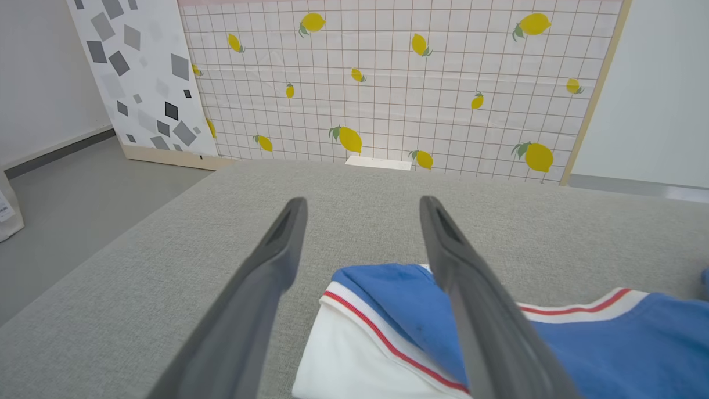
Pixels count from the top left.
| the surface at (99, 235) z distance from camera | 86.7 cm |
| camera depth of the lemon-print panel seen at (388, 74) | 82.4 cm |
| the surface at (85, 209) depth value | 98.9 cm |
